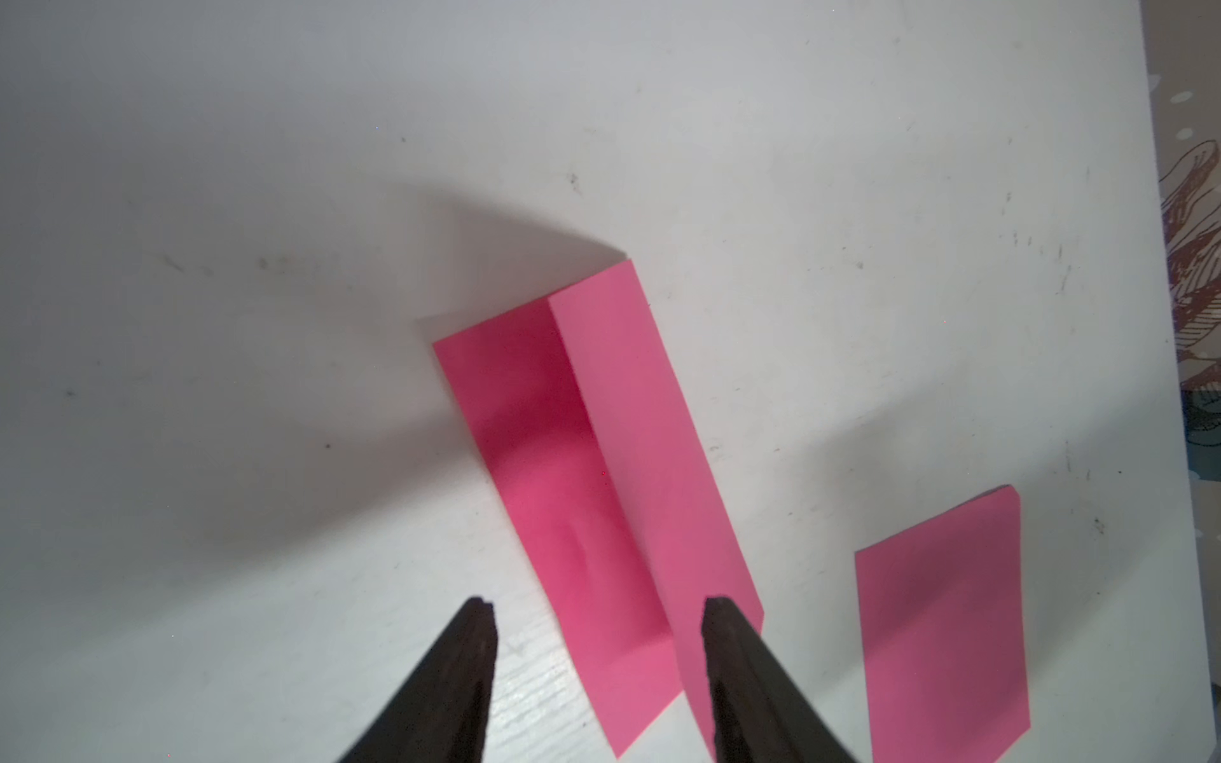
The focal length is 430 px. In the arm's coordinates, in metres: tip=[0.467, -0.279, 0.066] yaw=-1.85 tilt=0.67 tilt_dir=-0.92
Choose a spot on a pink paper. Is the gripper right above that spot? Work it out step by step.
Pink paper: pixel (938, 578)
Going straight down, the gripper lands at: (538, 547)
Offset right in the picture ≈ 0.219 m
Offset up in the picture ≈ -0.046 m
Picture right, in the arm's axes = (cos(yaw), sin(yaw)) = (cos(-1.85), sin(-1.85)) = (-0.276, -0.961)
Picture up, in the arm's axes = (-sin(yaw), cos(yaw)) = (0.961, -0.276)
Move = offset right × picture right + offset up × picture up = 0.219 × (-0.276, -0.961) + (-0.046) × (0.961, -0.276) = (-0.105, -0.198) m
Target = tip + move = (0.467, -0.279) + (-0.105, -0.198) = (0.362, -0.477) m
Distance to move = √((-0.105)² + (-0.198)²) = 0.224 m
Lined up (within 0.02 m)? 0.224 ≥ 0.02, so no
